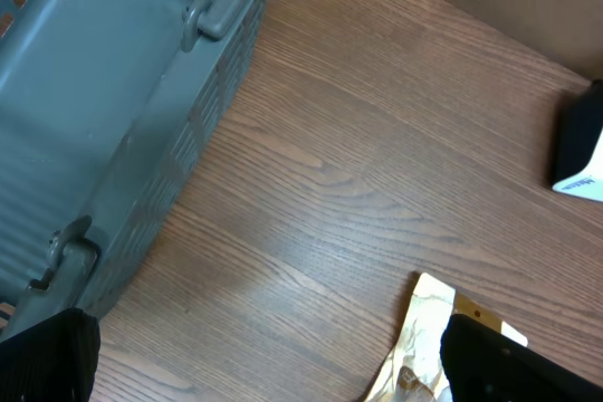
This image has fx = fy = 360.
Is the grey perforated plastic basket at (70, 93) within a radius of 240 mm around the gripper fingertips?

Nope

